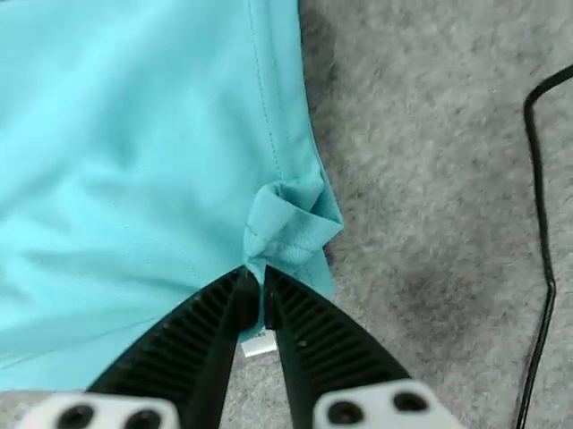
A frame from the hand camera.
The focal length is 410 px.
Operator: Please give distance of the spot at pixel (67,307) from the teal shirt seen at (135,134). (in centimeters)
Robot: 8.2 centimeters
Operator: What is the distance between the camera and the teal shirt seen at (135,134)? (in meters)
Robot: 0.177 meters
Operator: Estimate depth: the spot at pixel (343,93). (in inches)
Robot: 7.8 inches
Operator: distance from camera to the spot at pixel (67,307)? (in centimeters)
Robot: 18.0 centimeters
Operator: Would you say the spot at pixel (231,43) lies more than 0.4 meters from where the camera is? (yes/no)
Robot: no
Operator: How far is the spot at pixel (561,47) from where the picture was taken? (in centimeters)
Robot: 20.1 centimeters
